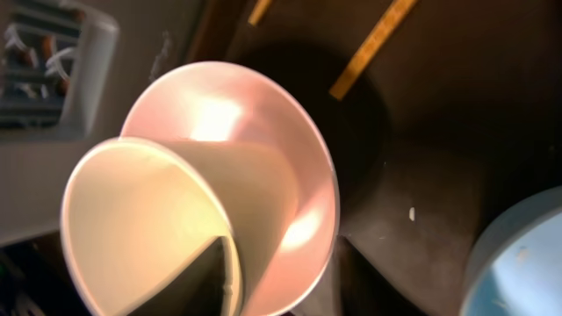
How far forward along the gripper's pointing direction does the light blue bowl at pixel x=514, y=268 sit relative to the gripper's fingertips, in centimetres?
2.4

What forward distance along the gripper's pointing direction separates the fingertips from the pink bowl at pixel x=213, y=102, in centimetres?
7.7

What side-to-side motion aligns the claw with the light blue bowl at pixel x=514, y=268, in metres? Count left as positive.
-0.107

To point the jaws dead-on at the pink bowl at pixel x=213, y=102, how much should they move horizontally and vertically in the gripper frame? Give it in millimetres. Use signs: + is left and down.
[34, -35]

